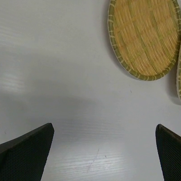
side shift to align with the round woven plate near (145, 35) (mm)	right: 68
the round woven plate near (145, 35) distance along gripper axis (mm)	218
